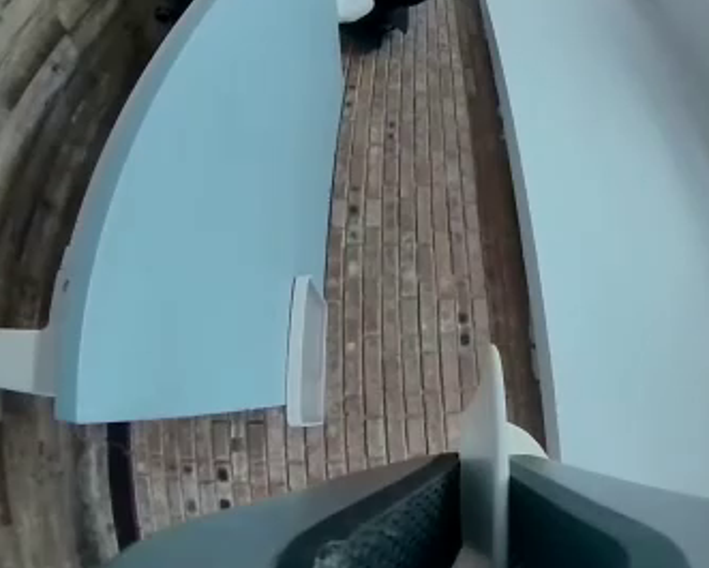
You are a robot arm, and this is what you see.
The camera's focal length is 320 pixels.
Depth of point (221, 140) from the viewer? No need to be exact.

0.39m from the camera.

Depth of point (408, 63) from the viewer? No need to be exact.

1.37m from the camera.

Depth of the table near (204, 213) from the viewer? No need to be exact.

0.37m from the camera.

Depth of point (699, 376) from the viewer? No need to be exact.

0.70m from the camera.

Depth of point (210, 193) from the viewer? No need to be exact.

0.38m from the camera.

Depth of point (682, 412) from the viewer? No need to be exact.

0.68m from the camera.

